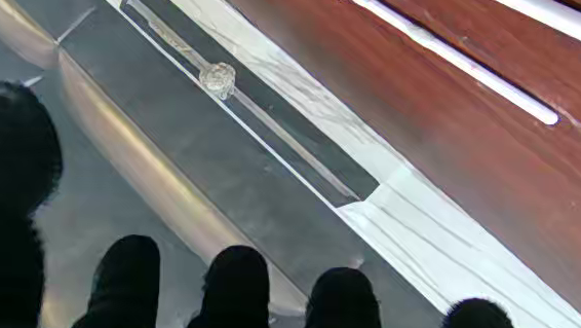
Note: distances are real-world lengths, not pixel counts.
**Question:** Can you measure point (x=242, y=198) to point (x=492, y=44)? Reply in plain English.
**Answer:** Measured point to point, point (x=242, y=198) and point (x=492, y=44) are 38.8 cm apart.

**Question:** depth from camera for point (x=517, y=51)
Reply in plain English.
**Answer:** The estimated depth of point (x=517, y=51) from the camera is 24.6 cm.

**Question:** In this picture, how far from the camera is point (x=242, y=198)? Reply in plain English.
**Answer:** Seen from the camera, point (x=242, y=198) lies at a depth of 61.0 cm.

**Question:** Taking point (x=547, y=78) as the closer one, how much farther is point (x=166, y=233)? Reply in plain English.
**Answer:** In this image, point (x=166, y=233) is behind point (x=547, y=78) by roughly 34.6 cm.

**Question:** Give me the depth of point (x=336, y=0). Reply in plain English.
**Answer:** The image puts point (x=336, y=0) at a depth of 33.7 cm.

